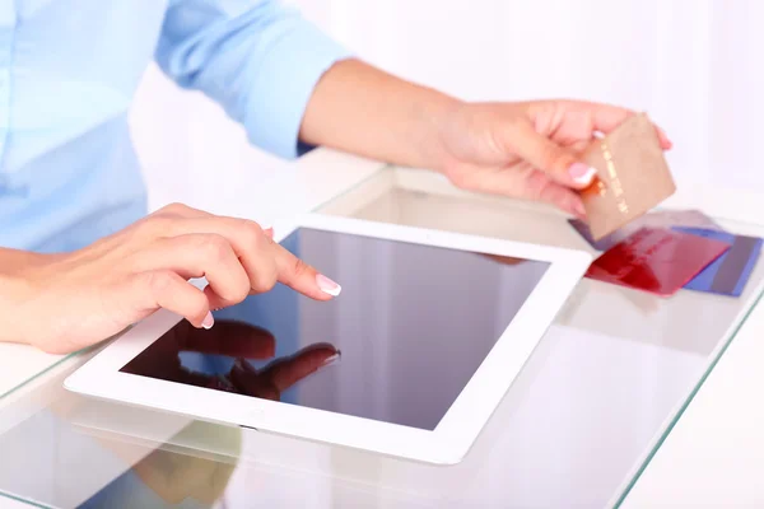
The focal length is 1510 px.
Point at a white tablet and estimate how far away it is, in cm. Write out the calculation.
Location: (355, 341)
Opposite edges: (69, 387), (581, 276)
Size in the image = √((581 − 69)² + (387 − 276)²) = 524 px
Actual size ≈ 25.2 cm
Distance = focal length × actual size ÷ size in the image = 1510 × 25.2 ÷ 524 = 72.6 cm
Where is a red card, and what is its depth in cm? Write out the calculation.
Location: (656, 260)
Opposite edges: (586, 272), (728, 247)
Size in the image = √((728 − 586)² + (272 − 247)²) = 144 px
Actual size ≈ 7.9 cm
Distance = focal length × actual size ÷ size in the image = 1510 × 7.9 ÷ 144 = 82.8 cm
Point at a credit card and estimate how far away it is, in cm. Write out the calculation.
Location: (646, 223)
Opposite edges: (580, 234), (712, 219)
Size in the image = √((712 − 580)² + (234 − 219)²) = 133 px
Actual size ≈ 7.7 cm
Distance = focal length × actual size ÷ size in the image = 1510 × 7.7 ÷ 133 = 87.4 cm
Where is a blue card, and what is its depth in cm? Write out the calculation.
Location: (726, 264)
Opposite edges: (706, 290), (745, 237)
Size in the image = √((745 − 706)² + (290 − 237)²) = 66 px
Actual size ≈ 3.6 cm
Distance = focal length × actual size ÷ size in the image = 1510 × 3.6 ÷ 66 = 82.4 cm
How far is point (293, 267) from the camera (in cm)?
76.6
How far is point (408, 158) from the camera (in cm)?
96.5
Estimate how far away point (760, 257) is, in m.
0.832
